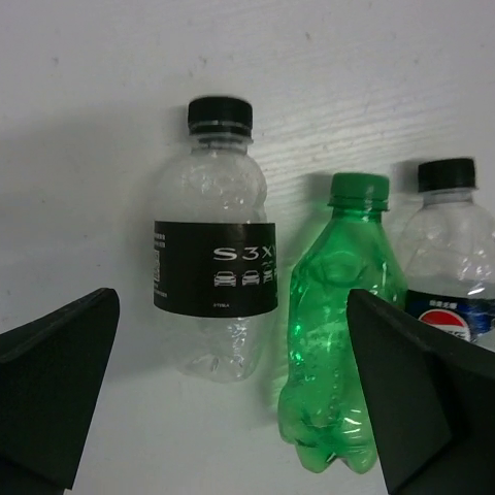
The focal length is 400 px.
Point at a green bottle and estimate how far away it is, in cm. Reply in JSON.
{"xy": [323, 411], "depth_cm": 21.6}
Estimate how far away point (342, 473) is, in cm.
27.7
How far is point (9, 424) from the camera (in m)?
0.08
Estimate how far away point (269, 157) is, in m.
0.23
